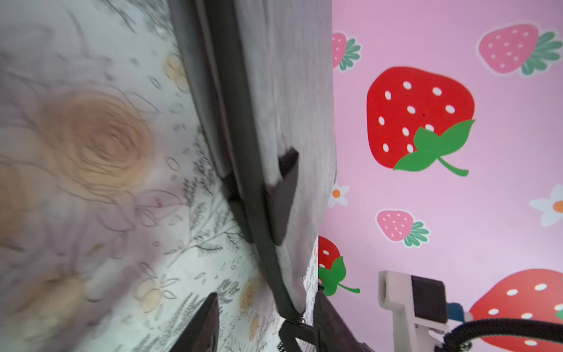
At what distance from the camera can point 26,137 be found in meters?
0.058

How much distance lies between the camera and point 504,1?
34.6 cm

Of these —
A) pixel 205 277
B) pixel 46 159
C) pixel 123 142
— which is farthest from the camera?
pixel 205 277

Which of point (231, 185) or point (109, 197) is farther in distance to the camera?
point (231, 185)

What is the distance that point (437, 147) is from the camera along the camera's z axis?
39.9 cm

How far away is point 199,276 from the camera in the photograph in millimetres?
124

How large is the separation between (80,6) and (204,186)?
0.087 meters

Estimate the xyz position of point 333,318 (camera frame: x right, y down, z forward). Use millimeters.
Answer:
(19, 48, 75)

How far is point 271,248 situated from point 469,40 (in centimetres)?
46.0

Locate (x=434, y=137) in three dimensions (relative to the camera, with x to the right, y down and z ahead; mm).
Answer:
(279, -64, 399)

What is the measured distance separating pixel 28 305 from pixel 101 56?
8.2cm

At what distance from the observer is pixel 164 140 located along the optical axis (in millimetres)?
100

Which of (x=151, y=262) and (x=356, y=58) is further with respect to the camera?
(x=356, y=58)

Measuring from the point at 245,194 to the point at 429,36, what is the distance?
446mm

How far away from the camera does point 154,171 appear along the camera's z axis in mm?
96

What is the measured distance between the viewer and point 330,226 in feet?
1.650

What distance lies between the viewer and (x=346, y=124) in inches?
17.88

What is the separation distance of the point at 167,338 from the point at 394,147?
0.448 meters

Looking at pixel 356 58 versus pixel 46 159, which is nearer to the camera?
pixel 46 159

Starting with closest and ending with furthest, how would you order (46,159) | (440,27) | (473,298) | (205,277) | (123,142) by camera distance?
(46,159)
(123,142)
(205,277)
(440,27)
(473,298)

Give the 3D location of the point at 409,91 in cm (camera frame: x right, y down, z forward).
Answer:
(23.6, -14.6, 40.4)

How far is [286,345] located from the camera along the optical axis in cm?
19.0
